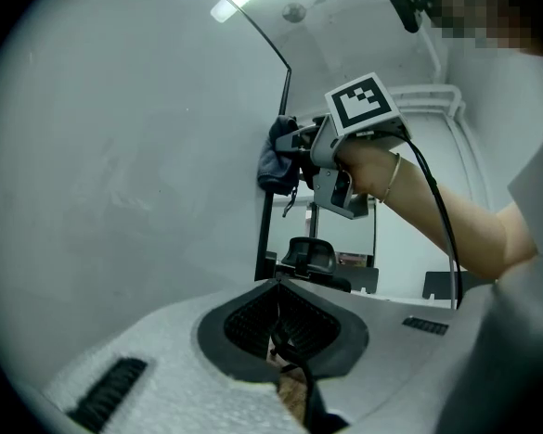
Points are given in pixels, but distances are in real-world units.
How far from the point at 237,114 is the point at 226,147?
68 millimetres

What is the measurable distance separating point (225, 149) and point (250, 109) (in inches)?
4.13

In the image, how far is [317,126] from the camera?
0.517ft

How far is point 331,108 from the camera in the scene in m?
0.12

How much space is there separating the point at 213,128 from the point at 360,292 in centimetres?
156.9

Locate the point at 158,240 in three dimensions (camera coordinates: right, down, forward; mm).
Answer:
(-114, 24, 119)

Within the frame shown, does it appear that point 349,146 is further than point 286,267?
No

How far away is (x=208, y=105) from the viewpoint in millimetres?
151

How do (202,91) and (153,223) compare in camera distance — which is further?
(202,91)

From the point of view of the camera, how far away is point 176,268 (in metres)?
0.13

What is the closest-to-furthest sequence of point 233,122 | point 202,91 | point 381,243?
point 202,91, point 233,122, point 381,243

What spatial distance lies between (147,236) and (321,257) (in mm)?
780

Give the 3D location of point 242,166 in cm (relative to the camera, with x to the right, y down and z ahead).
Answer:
(-4.5, -7.8, 20.6)

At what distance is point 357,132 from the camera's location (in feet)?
0.40

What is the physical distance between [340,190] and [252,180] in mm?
135

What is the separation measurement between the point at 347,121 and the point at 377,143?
50mm

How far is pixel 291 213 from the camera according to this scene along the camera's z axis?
2015 mm

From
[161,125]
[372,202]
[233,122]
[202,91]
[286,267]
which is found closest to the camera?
[161,125]

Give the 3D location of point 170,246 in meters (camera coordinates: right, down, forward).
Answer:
(-0.106, 0.031, 0.128)

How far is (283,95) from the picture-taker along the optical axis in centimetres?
29.8

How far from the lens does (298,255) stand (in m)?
0.76

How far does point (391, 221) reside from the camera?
1159 mm

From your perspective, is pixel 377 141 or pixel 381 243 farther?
pixel 381 243
